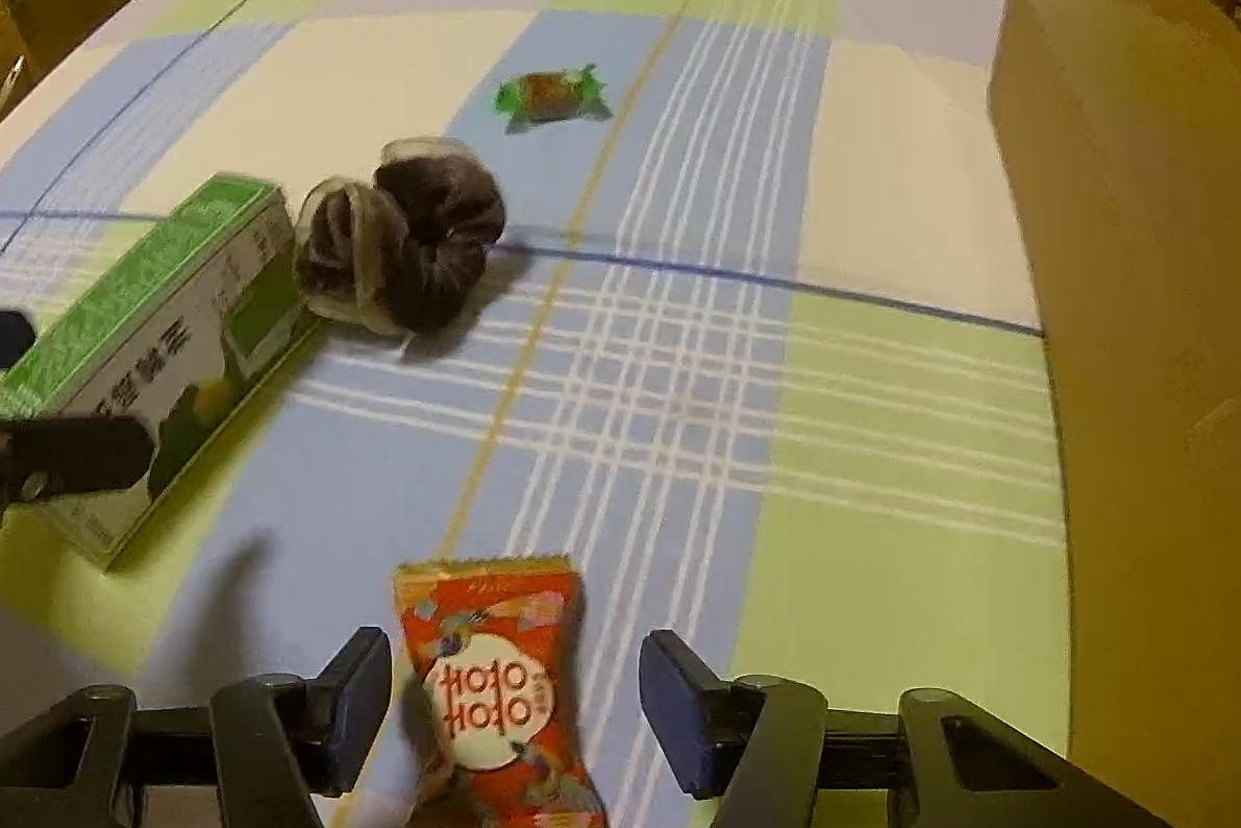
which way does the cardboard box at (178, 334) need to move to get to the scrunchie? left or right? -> right
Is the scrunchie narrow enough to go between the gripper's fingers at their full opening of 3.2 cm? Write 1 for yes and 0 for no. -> 0
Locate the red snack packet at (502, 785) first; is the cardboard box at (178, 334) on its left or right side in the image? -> left
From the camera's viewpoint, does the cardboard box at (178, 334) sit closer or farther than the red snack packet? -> farther
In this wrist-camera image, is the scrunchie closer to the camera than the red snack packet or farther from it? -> farther
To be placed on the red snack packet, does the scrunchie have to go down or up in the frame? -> down
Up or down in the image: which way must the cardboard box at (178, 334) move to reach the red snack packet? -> down
